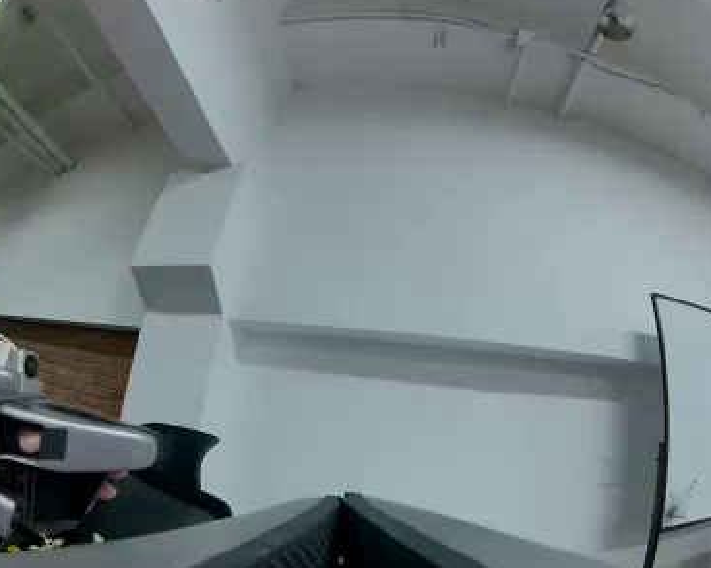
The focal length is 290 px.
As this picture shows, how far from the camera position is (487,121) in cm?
171.0

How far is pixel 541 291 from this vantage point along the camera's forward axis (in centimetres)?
114.3

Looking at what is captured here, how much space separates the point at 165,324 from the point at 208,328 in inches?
8.51

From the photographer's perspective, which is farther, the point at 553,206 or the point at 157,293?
the point at 553,206

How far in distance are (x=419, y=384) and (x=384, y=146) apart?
1240 mm

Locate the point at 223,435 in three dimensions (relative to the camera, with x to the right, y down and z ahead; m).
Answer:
(-0.550, 0.601, 1.024)

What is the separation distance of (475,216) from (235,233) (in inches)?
41.97

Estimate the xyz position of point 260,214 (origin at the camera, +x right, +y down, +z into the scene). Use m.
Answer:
(-0.443, -0.339, 1.370)

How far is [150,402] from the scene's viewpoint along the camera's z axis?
3.079ft

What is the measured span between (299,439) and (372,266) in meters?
0.763

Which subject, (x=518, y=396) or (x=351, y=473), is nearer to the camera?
(x=351, y=473)

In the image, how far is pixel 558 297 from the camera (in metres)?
1.128

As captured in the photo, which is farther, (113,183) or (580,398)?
(113,183)

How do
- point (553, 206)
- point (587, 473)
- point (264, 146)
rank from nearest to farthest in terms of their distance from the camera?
point (587, 473)
point (553, 206)
point (264, 146)

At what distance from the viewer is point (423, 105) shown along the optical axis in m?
1.778

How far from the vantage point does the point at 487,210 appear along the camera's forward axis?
135.1 centimetres

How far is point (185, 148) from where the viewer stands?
3.991 ft

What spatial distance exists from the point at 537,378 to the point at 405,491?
0.754 metres

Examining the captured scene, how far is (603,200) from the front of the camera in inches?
55.99

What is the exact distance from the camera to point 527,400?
1.078 meters

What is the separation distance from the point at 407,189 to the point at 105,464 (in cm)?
146.5

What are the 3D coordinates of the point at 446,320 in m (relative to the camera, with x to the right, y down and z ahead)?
(0.349, 0.133, 1.088)

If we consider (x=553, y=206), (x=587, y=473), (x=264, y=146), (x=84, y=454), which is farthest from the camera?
(x=264, y=146)
